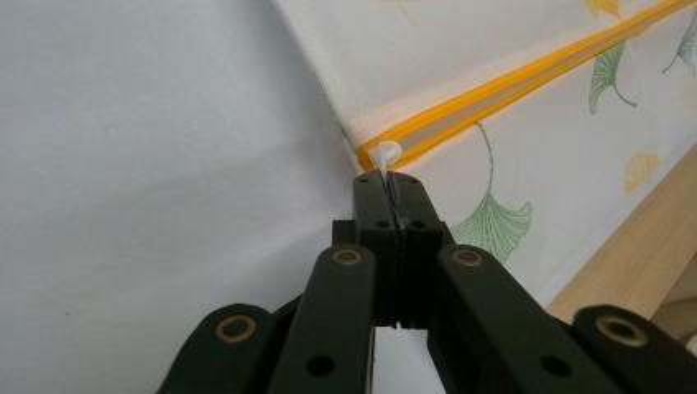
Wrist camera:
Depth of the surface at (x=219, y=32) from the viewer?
It's 0.139 metres away.
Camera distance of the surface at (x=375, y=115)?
I'd estimate 0.156 metres.
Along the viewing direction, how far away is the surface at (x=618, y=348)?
Depth: 0.053 metres.
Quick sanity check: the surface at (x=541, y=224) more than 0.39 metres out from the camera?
No
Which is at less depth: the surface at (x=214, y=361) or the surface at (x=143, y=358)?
the surface at (x=214, y=361)
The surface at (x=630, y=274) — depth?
Approximately 0.223 metres.
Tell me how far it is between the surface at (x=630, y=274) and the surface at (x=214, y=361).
Around 0.262 metres, point to point.
